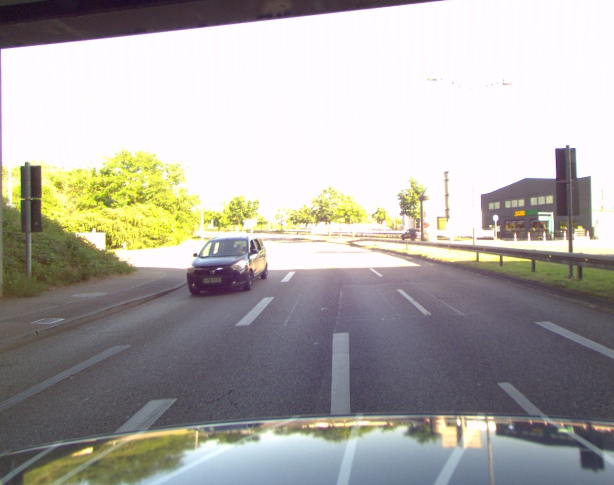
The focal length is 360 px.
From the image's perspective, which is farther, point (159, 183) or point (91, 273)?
point (159, 183)

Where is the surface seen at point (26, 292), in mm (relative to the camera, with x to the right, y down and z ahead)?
(-6686, 1203, 10075)

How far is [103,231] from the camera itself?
4587 cm

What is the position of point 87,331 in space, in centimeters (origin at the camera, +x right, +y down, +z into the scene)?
(-413, 171, 779)

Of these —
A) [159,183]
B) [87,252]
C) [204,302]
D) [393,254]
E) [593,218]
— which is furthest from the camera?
[159,183]

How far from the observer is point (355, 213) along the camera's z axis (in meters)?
50.3

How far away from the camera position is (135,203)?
58.0 metres

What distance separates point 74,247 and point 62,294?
4.40 meters

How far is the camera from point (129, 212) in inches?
1854

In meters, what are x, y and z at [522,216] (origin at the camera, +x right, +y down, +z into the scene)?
(30.12, -3.67, 45.59)

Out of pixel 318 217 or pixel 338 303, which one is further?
pixel 318 217

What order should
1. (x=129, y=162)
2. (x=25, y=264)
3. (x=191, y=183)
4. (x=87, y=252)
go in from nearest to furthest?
(x=25, y=264)
(x=87, y=252)
(x=129, y=162)
(x=191, y=183)

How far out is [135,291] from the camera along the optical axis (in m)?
11.8

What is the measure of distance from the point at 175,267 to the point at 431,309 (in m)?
17.7

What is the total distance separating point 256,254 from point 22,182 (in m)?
6.29

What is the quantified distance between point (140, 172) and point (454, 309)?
5679 centimetres

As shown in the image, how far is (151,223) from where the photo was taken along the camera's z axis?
46938 millimetres

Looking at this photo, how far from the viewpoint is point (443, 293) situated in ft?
29.2

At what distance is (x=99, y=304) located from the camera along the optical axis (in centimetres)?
962

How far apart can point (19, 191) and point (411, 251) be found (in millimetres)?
19226

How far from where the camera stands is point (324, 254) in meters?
29.2

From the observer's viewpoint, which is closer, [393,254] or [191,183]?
[393,254]

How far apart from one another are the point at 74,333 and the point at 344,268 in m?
11.1
